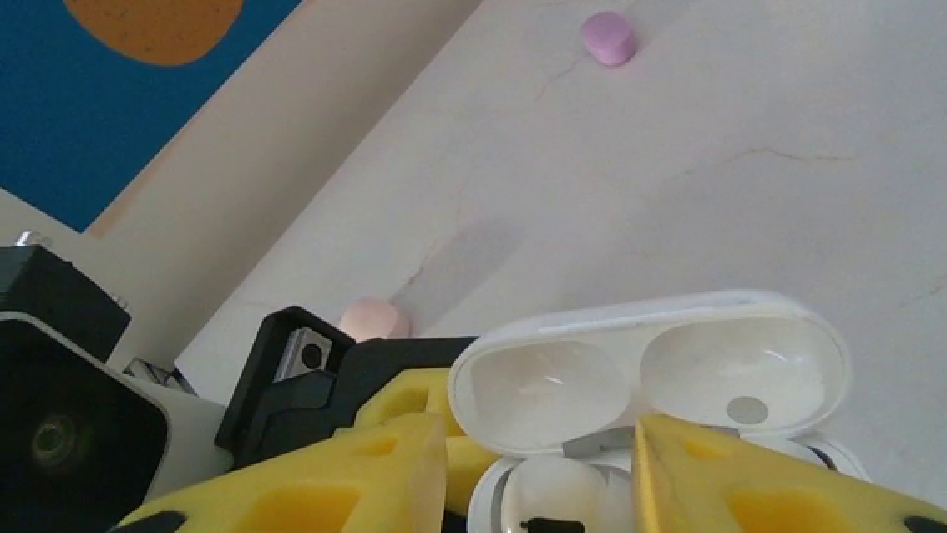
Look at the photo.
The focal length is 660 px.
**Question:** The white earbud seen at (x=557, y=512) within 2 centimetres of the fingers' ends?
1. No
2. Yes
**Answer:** 2

